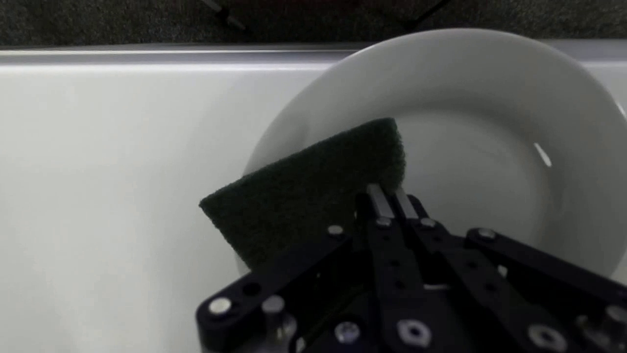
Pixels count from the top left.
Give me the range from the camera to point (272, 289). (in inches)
roughly 3.6 inches
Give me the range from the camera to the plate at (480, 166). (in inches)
roughly 8.0 inches
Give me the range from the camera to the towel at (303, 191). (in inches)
roughly 6.6 inches
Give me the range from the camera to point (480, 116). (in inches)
roughly 7.6 inches
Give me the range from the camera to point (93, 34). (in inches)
roughly 40.4 inches
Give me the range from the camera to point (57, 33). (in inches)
roughly 40.5 inches
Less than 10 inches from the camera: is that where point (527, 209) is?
yes
